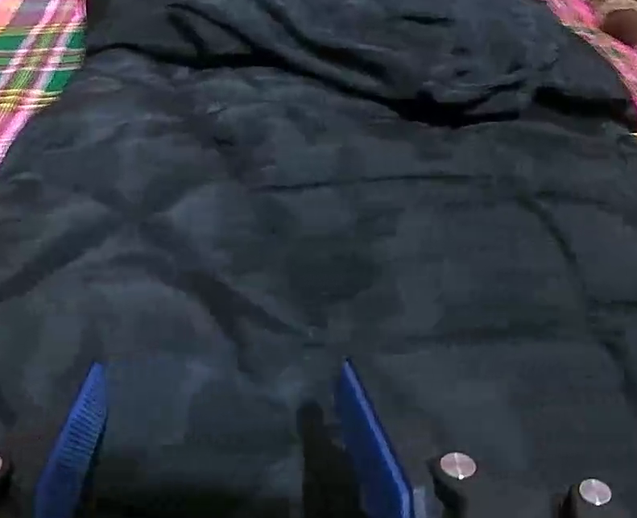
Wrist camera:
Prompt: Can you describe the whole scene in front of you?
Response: A large, wrinkled dark piece of fabric is spread out and fills most of the view. Bright pink, green and yellow checked fabric shows at the upper corners. Two blue gripper fingers point in from the bottom edge.

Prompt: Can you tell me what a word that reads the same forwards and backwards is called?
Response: A word that reads the same forwards and backwards is called a palindrome.

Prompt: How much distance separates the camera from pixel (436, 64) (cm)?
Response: 28.8 cm

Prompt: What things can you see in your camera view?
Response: I can see a large dark cloth item, some brightly coloured checked fabric at the upper corners, my two blue gripper fingers and some round metal-topped parts near the bottom edge.

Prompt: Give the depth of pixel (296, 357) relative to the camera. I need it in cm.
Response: 15.5 cm

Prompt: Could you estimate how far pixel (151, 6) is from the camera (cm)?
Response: 29.7 cm

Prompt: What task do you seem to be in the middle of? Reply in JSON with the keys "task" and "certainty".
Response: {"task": "handling a spread-out piece of dark fabric, possibly to fold or smooth it", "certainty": "low"}

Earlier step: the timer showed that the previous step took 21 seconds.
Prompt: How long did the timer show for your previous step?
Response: The timer showed 21 seconds for the previous step.

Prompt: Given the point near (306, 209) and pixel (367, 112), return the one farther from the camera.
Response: pixel (367, 112)

